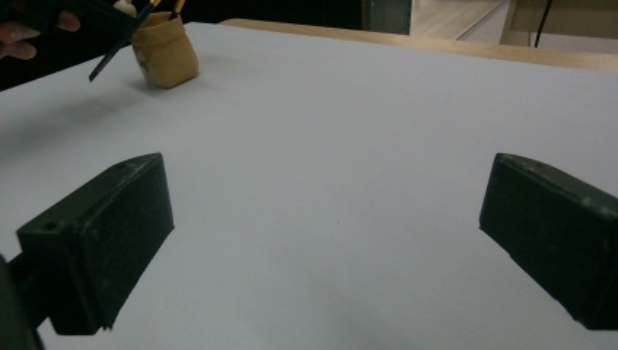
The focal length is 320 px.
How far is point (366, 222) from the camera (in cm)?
20.3
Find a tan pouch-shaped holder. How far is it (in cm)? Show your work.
Position in the image: (163, 51)
Edge pixels: (137, 61), (188, 39)
Span in the image = √((188 - 137)² + (61 - 39)²) = 56 px
Actual span ≈ 7.2 cm
Distance = focal length · actual span / span in the image = 320 · 7.2 / 56 = 41.1 cm
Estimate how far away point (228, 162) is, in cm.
27.3
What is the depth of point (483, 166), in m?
0.22
